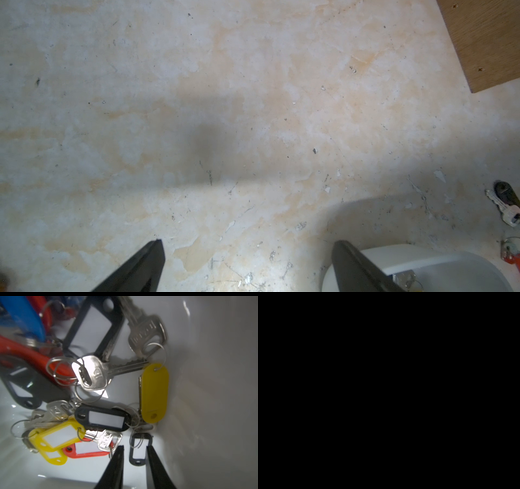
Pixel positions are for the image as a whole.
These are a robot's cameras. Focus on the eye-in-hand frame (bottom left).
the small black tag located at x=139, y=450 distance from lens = 0.119 meters
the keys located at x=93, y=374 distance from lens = 0.079 meters
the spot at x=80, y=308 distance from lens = 0.062 meters
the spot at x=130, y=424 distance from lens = 0.100 meters
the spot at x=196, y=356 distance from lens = 0.078 meters
